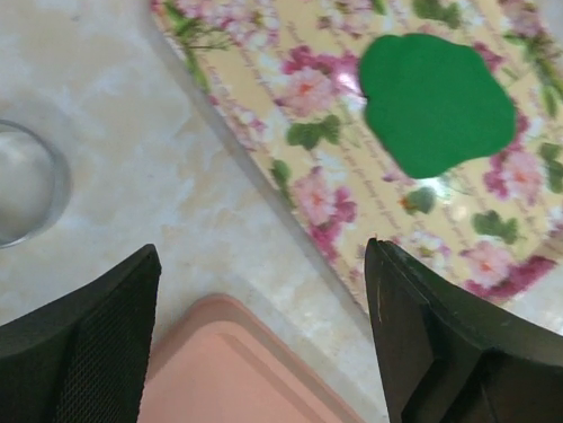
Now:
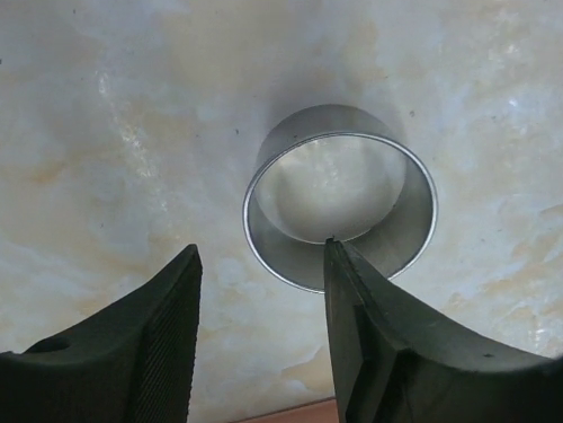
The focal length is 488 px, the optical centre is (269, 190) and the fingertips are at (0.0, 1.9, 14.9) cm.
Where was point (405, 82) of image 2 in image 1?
[26, 102]
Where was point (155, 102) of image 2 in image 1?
out of view
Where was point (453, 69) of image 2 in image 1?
[51, 82]
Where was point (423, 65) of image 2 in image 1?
[31, 88]
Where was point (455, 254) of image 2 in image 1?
[139, 196]
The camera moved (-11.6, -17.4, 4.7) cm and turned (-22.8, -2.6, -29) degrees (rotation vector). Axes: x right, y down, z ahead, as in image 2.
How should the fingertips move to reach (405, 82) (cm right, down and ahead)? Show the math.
Match in image 1: (26, 102)
Lens distortion: small
Without the rotation = (26, 102) rotated by (22.8, 2.6, 29) degrees = (143, -249)
Parallax in y = -249 - 82 = -331 px
Pixels from centre = -249 - 190 = -439 px
Depth = (focal length * move down - pixels from centre * move ahead) / parallax = (488 * (-17.4) - (-439) * 4.7) / (-331) = (-8491.2 - (-2063.3)) / (-331) = -6427.9 / (-331) = 19.4 cm
Right of the camera = (x - centre x) * depth / focal length = (405 - 269) * 19.4 / 488 = 5.4 cm
Down from the camera = (y - centre y) * depth / focal length = (82 - 190) * 19.4 / 488 = -4.3 cm
From the fingertips = (right, down, depth) - fingertips = (5.4, -4.3, 19.4) - (0.0, 1.9, 14.9) = (5.4, -6.2, 4.5) cm
Would the fingertips close on that exact spot? no
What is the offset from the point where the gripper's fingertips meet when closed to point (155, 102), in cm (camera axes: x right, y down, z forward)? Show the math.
Match in image 1: out of view, so can't triangulate
Depth by eye ≈ 19.4 cm
Right of the camera = (x - centre x) * depth / focal length = (155 - 269) * 19.4 / 488 = -4.5 cm
Down from the camera = (y - centre y) * depth / focal length = (102 - 190) * 19.4 / 488 = -3.5 cm
From the fingertips = (right, down, depth) - fingertips = (-4.5, -3.5, 19.4) - (0.0, 1.9, 14.9) = (-4.5, -5.4, 4.5) cm
Would the fingertips close on that exact spot? no
